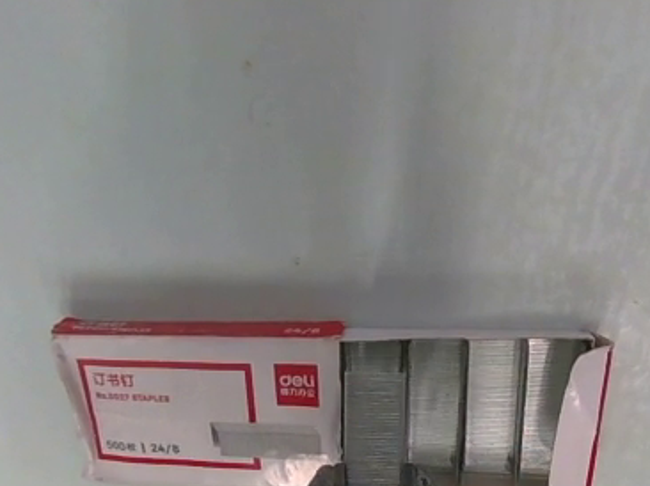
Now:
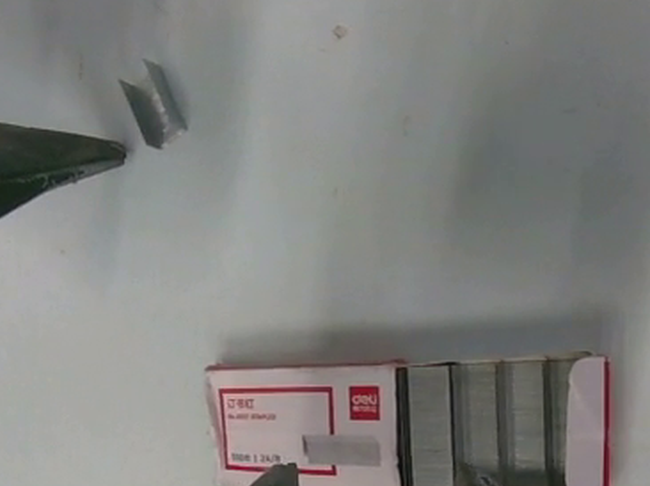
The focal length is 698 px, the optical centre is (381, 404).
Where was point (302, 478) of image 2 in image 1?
[213, 471]
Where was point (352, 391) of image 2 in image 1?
[279, 370]
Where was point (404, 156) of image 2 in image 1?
[339, 36]
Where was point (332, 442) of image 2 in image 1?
[254, 431]
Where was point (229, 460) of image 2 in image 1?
[104, 449]
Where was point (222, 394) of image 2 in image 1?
[84, 366]
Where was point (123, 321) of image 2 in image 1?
out of view
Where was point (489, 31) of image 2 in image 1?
out of view
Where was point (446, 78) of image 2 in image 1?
out of view
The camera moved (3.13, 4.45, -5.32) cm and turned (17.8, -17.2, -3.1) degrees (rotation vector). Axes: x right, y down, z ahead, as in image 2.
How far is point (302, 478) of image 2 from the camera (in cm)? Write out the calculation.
Same point in image 1: (213, 471)
Lens distortion: small
With the camera's turn undone = (213, 471) rotated by (-17.8, 17.2, 3.1) degrees = (413, 696)
Disparity in y = 696 - 478 = 218 px
Pixels from centre = 696 - 404 = 292 px
Depth = (focal length * move down - pixels from centre * move ahead) / disparity = (698 * 4.45 - 292 * (-5.32)) / 218 = (3106.1 - (-1553.44)) / 218 = 4659.54 / 218 = 21.4 cm
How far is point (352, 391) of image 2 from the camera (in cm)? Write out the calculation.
Same point in image 1: (279, 370)
Lens distortion: small
With the camera's turn undone = (279, 370) rotated by (-17.8, 17.2, 3.1) degrees = (488, 593)
Disparity in y = 593 - 391 = 202 px
Pixels from centre = 593 - 404 = 189 px
Depth = (focal length * move down - pixels from centre * move ahead) / disparity = (698 * 4.45 - 189 * (-5.32)) / 202 = (3106.1 - (-1005.48)) / 202 = 4111.58 / 202 = 20.4 cm
